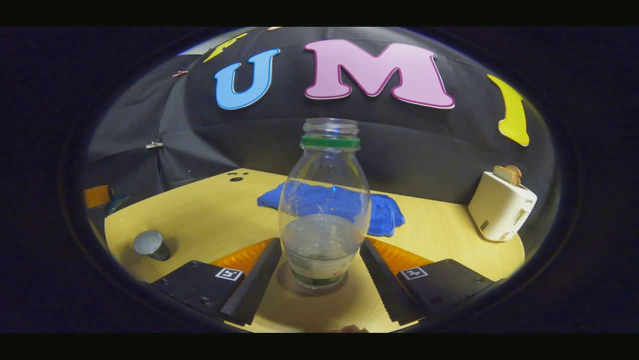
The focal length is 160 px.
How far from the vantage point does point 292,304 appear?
0.15m

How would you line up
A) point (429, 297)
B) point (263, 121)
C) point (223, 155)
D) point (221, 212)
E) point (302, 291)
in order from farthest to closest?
1. point (223, 155)
2. point (263, 121)
3. point (221, 212)
4. point (302, 291)
5. point (429, 297)

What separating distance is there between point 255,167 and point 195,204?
340 mm

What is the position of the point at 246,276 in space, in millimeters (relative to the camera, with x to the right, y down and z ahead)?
(-42, 56, 82)

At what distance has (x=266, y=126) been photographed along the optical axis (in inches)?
20.87

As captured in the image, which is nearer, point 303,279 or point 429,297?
point 429,297

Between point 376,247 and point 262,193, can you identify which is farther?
point 262,193

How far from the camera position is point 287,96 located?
43.8 centimetres

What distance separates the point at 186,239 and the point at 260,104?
1.754ft

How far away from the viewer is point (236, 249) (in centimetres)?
24.1

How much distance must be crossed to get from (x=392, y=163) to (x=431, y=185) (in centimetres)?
15.8

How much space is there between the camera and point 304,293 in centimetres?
17.2

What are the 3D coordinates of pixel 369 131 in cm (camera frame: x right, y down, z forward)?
(15.3, -21.0, 42.3)

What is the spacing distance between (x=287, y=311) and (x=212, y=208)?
13.92 inches

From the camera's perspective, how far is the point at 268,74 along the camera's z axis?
0.40m

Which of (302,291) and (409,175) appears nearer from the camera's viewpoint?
(302,291)

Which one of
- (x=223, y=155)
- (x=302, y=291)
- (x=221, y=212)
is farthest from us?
(x=223, y=155)

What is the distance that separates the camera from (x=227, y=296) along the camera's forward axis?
0.06 meters

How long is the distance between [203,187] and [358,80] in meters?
0.66

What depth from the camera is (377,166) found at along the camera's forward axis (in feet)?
1.56

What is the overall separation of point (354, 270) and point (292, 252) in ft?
0.43

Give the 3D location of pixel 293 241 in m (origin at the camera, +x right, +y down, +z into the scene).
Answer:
(-0.017, 0.039, 0.119)

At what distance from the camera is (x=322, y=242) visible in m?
0.11
